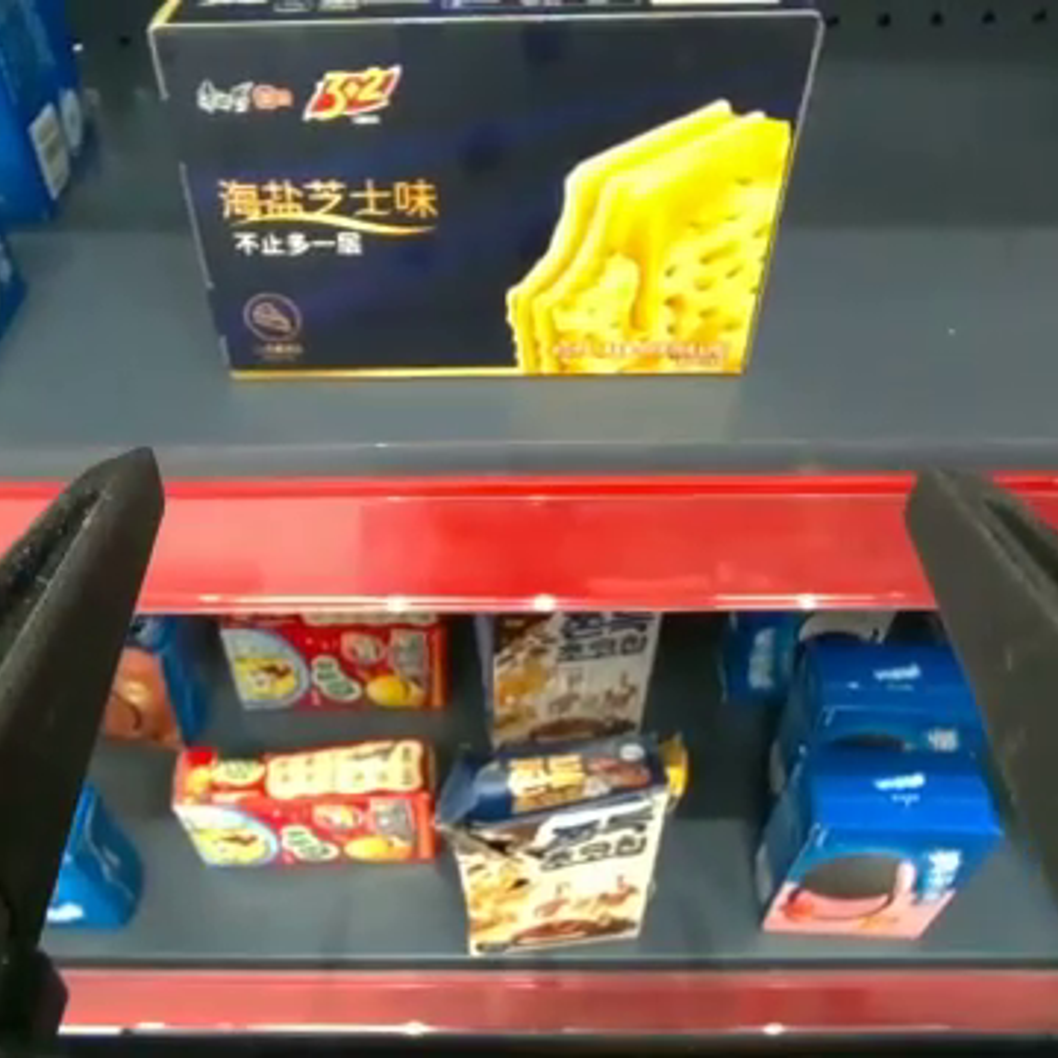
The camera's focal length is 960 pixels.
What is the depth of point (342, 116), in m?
0.237
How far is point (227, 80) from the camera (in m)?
0.231
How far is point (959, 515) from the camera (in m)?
0.112
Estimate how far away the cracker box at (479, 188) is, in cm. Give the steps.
Real size ≈ 15.5 cm
Opposite edges: (186, 188), (783, 188)
Apparent size = 783 − 186 = 597 px
Depth = focal length × real size / apparent size = 960 × 15.5 / 597 = 24.9 cm
